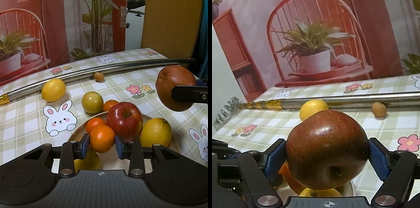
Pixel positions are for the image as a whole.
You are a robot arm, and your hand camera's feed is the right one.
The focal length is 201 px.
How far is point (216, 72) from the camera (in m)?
1.38
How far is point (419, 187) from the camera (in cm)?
20.5
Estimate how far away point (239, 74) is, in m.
1.00
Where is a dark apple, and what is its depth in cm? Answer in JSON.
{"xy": [327, 150], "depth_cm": 11.3}
